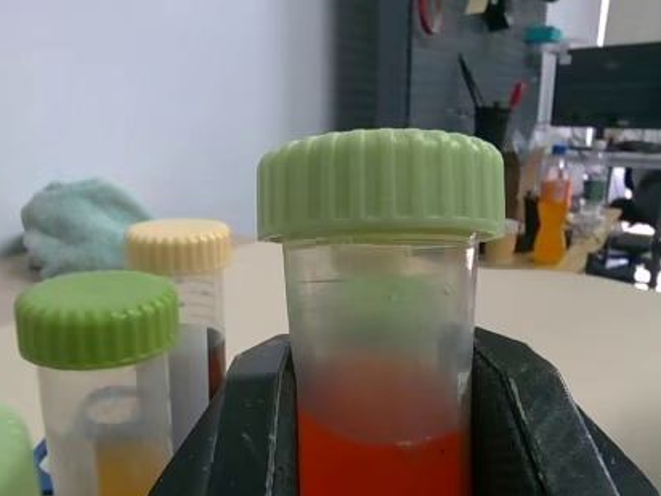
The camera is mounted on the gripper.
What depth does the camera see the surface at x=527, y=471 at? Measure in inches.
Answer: Approximately 2.4 inches.
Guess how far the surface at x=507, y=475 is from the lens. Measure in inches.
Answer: It's roughly 2.6 inches from the lens.
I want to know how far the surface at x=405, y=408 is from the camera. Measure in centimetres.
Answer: Roughly 7.7 centimetres from the viewpoint.
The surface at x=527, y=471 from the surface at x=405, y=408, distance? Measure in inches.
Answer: Somewhere around 0.7 inches.
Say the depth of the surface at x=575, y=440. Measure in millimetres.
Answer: Estimated at 64 millimetres.
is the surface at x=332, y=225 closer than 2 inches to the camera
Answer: no
